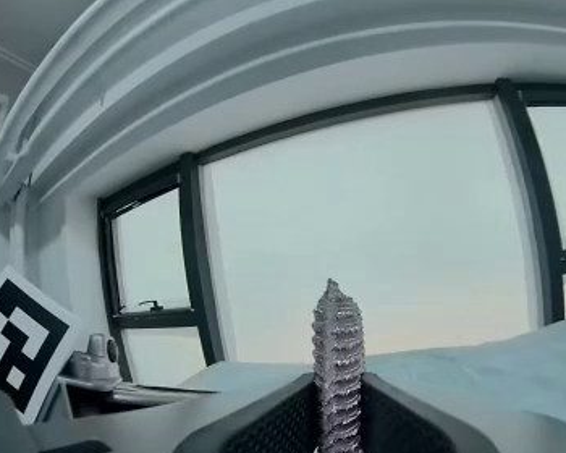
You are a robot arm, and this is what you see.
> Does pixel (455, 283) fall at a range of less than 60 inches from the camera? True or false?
true
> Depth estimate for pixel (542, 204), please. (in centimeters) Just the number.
66.9
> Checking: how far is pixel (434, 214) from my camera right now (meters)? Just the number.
0.937
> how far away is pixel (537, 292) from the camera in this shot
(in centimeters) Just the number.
68.6
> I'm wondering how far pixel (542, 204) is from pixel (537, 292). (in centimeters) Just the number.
39.9
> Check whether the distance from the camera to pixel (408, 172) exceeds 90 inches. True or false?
false
